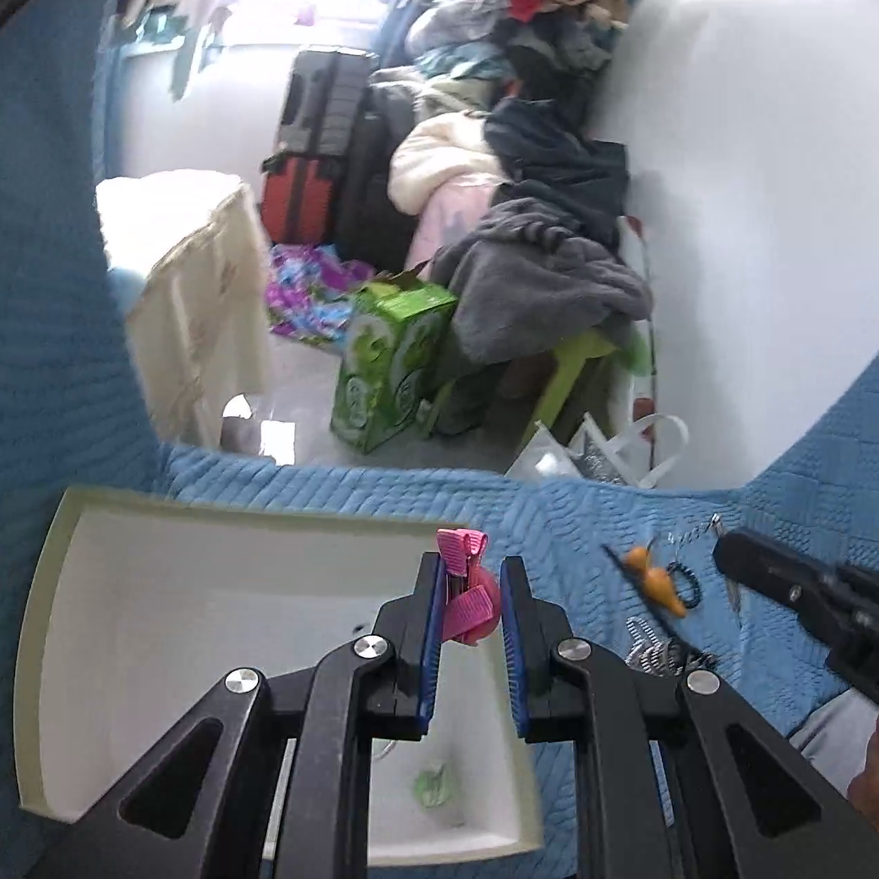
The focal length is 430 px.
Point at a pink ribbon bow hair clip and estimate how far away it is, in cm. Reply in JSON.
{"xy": [465, 588], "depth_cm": 12.2}
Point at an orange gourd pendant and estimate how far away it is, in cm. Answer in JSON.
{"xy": [657, 580], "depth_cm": 36.8}
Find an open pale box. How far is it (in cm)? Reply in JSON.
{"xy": [157, 600], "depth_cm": 23.1}
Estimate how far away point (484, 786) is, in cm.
18.2
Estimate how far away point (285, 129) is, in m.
0.992
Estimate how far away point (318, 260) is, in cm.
125.9
